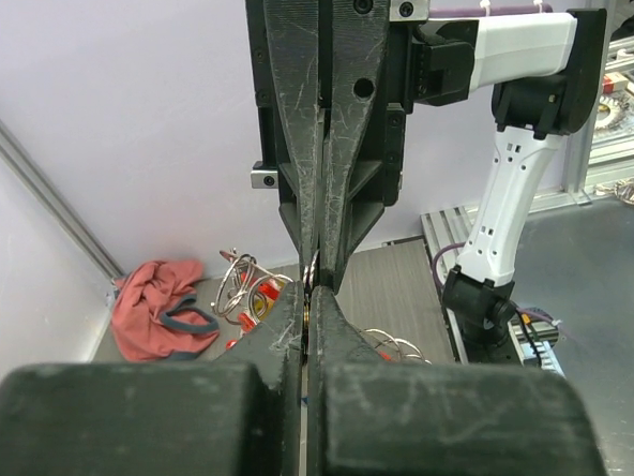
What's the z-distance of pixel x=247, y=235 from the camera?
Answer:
Depth: 36 in.
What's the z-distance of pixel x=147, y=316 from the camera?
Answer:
Depth: 31 in.
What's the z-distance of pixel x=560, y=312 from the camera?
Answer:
Depth: 26 in.
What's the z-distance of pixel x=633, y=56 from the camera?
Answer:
Depth: 43 in.
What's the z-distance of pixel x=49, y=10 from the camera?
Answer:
Depth: 25 in.
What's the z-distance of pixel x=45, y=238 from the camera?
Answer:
Depth: 32 in.
